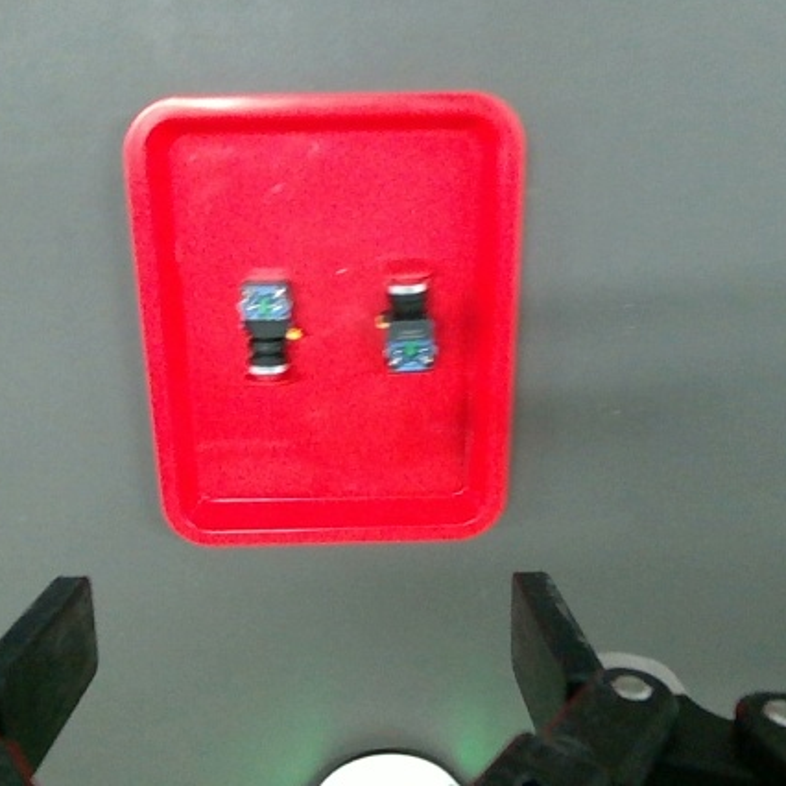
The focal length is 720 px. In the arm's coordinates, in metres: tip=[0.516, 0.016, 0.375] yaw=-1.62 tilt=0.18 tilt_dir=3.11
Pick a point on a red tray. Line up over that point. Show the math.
Red tray: at (334, 194)
Spot straight below the gripper: (334, 299)
Offset right in the picture ≈ 0.001 m
Offset up in the picture ≈ 0.076 m
Picture right, in the arm's axes = (cos(yaw), sin(yaw)) = (cos(-1.62), sin(-1.62)) = (-0.049, -0.999)
Picture up, in the arm's axes = (-sin(yaw), cos(yaw)) = (0.999, -0.049)
Move = offset right × picture right + offset up × picture up = 0.001 × (-0.049, -0.999) + 0.076 × (0.999, -0.049) = (0.076, -0.005) m
Target = tip + move = (0.516, 0.016) + (0.076, -0.005) = (0.592, 0.011) m
Distance to move = √(0.076² + (-0.005)²) = 0.076 m
Lined up to begin with (within 0.02 m)? 0.076 ≥ 0.02, so no
